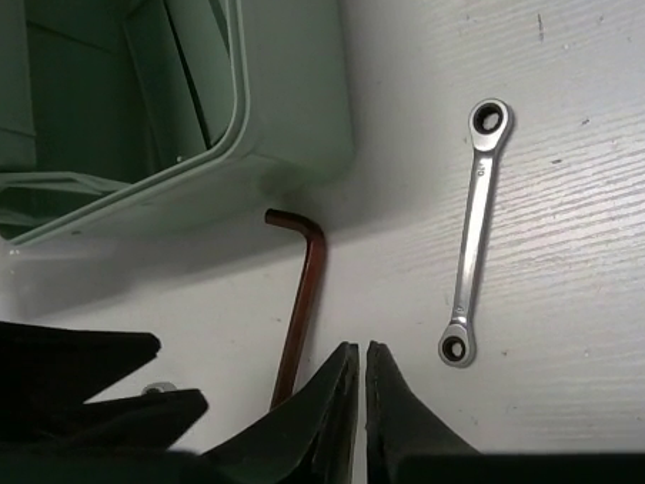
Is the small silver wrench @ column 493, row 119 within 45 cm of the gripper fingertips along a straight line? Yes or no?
yes
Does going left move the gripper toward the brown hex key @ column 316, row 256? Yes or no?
yes
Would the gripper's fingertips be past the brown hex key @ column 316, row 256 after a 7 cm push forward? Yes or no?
no
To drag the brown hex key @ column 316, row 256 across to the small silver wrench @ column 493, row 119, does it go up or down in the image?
up
